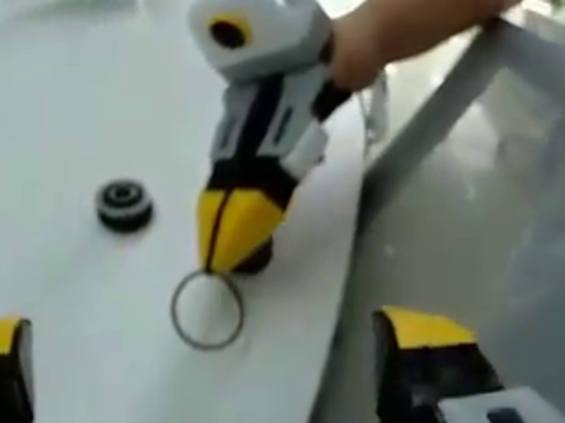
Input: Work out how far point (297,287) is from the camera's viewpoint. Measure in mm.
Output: 264 mm, roughly.
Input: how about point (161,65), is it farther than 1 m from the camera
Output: no
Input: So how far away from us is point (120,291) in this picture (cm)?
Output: I'd say 23.4 cm.
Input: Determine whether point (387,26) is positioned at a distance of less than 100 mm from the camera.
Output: no
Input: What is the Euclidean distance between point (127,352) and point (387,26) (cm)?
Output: Somewhere around 29.1 cm.
